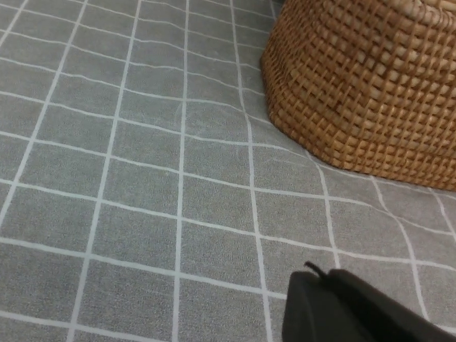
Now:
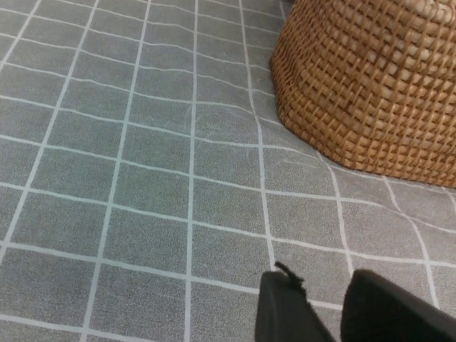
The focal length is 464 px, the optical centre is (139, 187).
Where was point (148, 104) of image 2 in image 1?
[139, 100]
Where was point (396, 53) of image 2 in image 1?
[384, 54]
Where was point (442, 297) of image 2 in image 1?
[427, 296]
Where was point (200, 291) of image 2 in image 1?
[189, 287]
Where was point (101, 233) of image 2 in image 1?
[90, 229]
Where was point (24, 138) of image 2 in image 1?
[13, 132]
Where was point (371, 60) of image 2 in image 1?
[360, 60]
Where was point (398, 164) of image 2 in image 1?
[385, 164]
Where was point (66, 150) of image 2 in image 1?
[55, 145]
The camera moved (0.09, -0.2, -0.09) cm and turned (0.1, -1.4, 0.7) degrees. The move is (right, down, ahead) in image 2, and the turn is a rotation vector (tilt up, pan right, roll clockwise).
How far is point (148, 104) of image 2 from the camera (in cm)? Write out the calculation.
Match in image 1: (139, 100)
Lens distortion: small
Without the rotation = (139, 100) rotated by (-0.1, 1.4, -0.7) degrees = (149, 101)
Parallax in y = 101 − 104 = -3 px, too small to triangulate
Depth ≈ 37.0 cm
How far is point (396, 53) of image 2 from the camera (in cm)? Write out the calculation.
Match in image 1: (384, 54)
Lens distortion: small
Without the rotation = (384, 54) rotated by (-0.1, 1.4, -0.7) degrees = (397, 50)
Parallax in y = 50 − 53 = -3 px, too small to triangulate
Depth ≈ 29.5 cm
